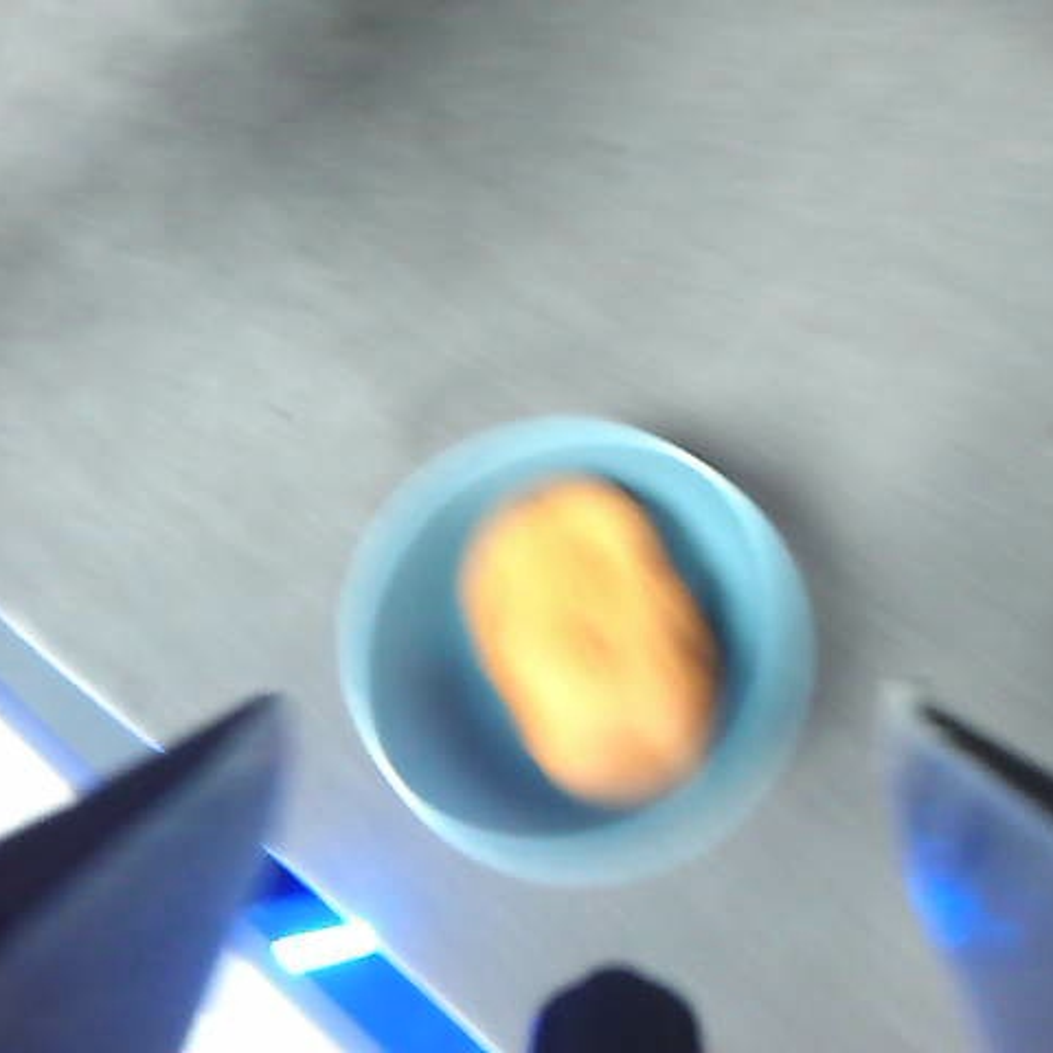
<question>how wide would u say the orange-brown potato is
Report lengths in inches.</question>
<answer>Edge to edge, the orange-brown potato spans 2.3 inches.</answer>
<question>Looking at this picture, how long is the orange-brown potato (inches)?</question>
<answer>Measured end to end, the orange-brown potato is approximately 3.5 inches.</answer>
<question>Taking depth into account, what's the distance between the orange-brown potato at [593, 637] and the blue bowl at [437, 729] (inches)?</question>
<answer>A straight line from the orange-brown potato at [593, 637] to the blue bowl at [437, 729] would be 2.3 inches long.</answer>
